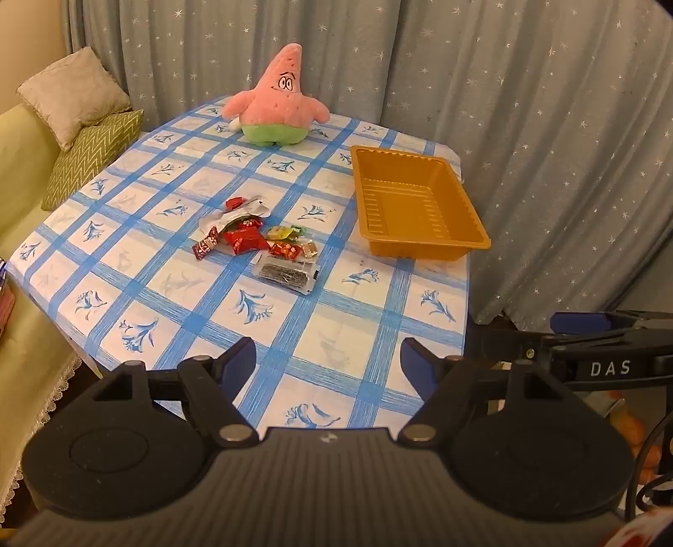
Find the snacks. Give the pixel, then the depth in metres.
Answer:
(256, 240), 0.464 metres

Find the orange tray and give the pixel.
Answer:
[414, 202]

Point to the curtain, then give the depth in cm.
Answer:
(525, 126), 77.3 cm

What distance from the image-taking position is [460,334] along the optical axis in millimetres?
413

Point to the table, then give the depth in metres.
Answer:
(294,336), 0.386 metres

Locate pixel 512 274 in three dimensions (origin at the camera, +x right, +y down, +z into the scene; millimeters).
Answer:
(733, 31, 1094)

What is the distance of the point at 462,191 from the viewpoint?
21.58 inches

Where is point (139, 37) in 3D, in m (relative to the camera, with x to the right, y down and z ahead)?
(-0.790, -0.959, 0.867)

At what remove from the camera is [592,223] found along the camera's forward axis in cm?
86.7

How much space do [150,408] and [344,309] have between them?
0.369 m

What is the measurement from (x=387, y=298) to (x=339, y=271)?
0.082 m

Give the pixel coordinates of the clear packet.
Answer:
(288, 273)

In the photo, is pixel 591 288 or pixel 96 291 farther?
pixel 591 288

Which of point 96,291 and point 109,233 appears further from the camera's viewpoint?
point 109,233

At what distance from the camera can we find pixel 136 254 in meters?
0.439

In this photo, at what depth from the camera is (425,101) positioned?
0.848 m

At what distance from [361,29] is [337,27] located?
0.131 m

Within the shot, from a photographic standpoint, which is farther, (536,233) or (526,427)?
(536,233)

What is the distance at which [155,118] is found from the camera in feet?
3.835

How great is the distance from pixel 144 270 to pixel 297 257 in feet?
0.785

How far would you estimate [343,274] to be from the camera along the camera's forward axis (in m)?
0.465

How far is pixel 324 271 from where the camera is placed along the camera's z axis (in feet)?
1.529
